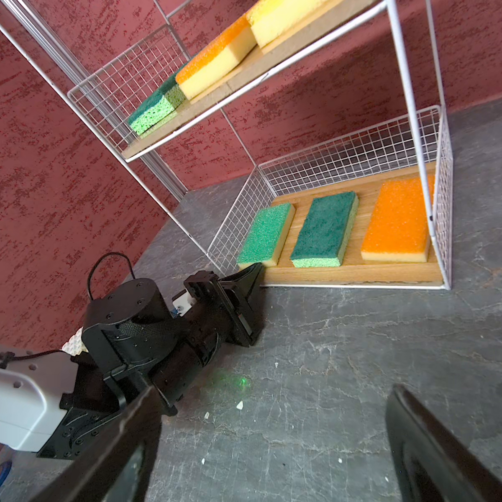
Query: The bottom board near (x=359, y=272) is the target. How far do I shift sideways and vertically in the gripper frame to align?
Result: The in-plane displacement from the gripper axis to the bottom board near (x=359, y=272) amounts to 0.11 m to the right and 0.09 m down.
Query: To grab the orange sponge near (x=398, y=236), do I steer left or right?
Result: Easy: right.
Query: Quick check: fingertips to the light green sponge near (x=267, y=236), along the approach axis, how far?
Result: 0.35 m or so.
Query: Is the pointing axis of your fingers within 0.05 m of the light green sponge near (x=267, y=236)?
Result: nope
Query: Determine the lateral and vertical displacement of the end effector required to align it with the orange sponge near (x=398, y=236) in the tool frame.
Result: Move 0.15 m to the right and 0.05 m down.
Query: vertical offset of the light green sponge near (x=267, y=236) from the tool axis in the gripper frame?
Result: It's 0.11 m down.
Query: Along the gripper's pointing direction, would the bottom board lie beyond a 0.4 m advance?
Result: nope
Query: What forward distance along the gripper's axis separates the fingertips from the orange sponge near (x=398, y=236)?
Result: 0.22 m or so.
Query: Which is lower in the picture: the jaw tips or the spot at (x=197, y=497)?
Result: The spot at (x=197, y=497) is lower in the picture.
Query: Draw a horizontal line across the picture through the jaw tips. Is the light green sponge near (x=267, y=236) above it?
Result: Yep.
